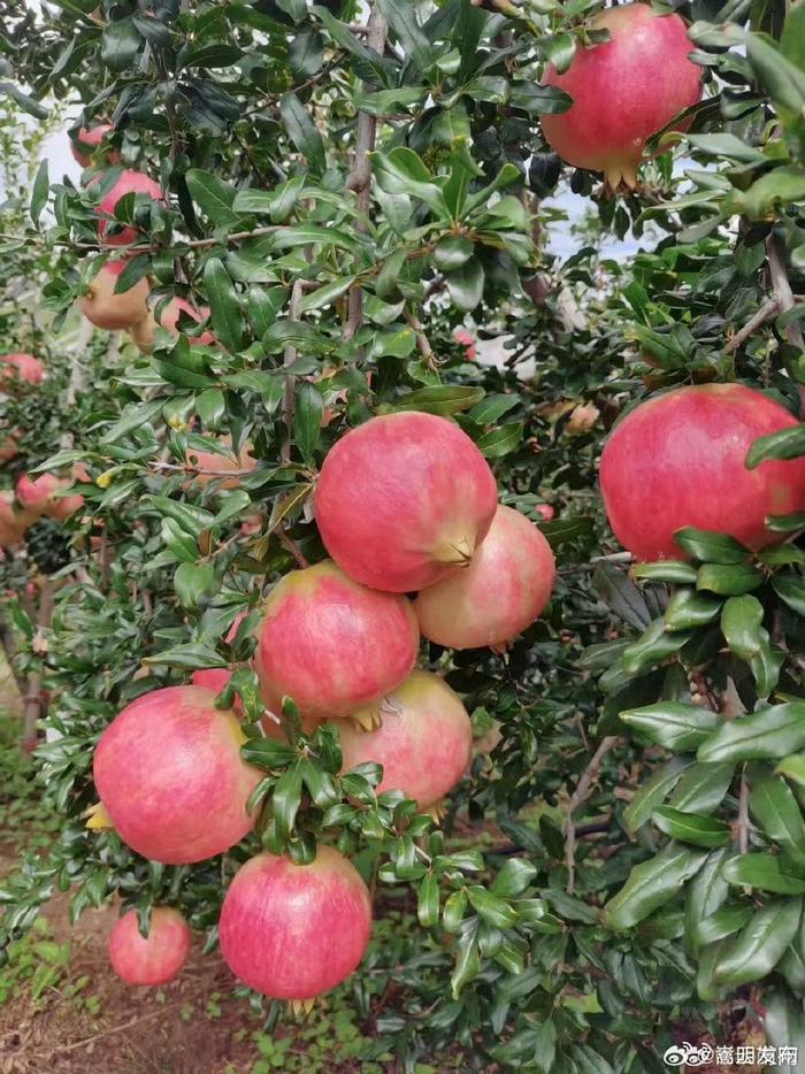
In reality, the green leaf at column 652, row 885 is 2.1 centimeters wide.
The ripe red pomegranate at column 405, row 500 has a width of 9.3 centimeters.
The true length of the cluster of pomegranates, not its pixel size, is 33.6 centimeters.
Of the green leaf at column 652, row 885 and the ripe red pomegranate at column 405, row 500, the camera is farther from the ripe red pomegranate.
